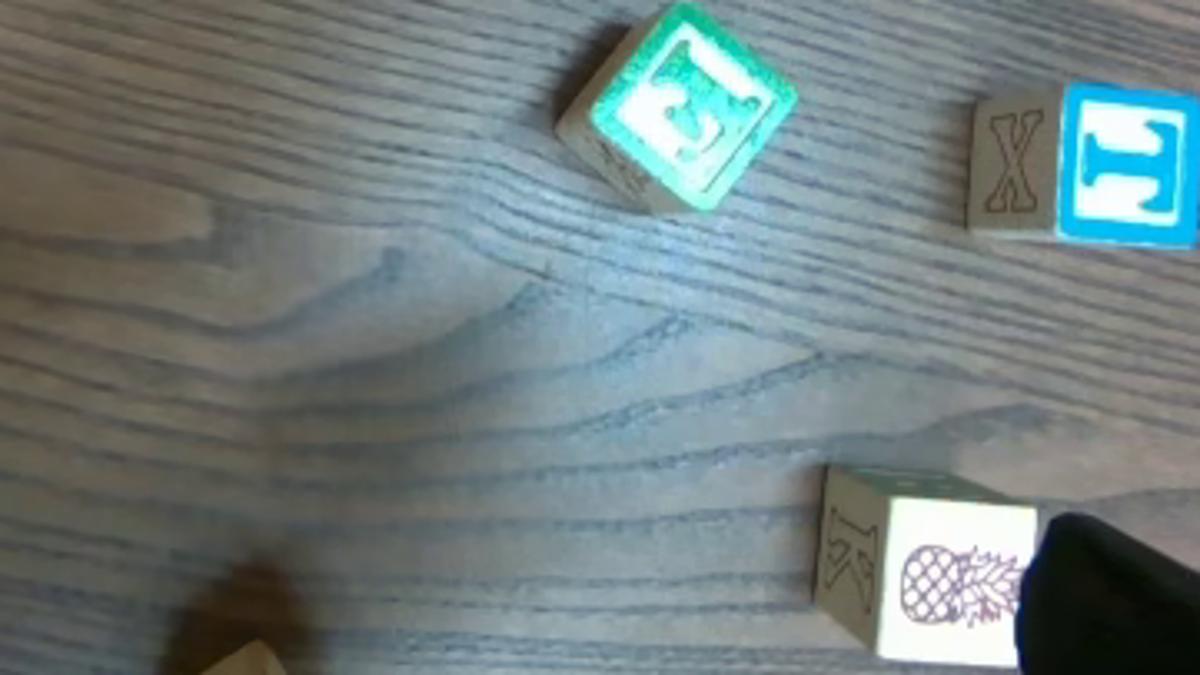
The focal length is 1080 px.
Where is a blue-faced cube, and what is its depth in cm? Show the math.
Position in the image: (1085, 151)
Endpoints: (1082, 239), (1092, 83)
Span in pixels = √((1092 - 1082)² + (239 - 83)²) = 156 px
Actual span ≈ 3.1 cm
Depth = focal length · actual span / span in pixels = 1080 · 3.1 / 156 = 21.5 cm
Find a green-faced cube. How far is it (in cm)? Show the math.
Position in the image: (679, 111)
Endpoints: (609, 57), (742, 168)
Span in pixels = √((742 - 609)² + (168 - 57)²) = 173 px
Actual span ≈ 3.2 cm
Depth = focal length · actual span / span in pixels = 1080 · 3.2 / 173 = 20.0 cm
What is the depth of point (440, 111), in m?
0.228
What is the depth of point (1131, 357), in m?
0.242
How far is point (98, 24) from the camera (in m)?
0.221
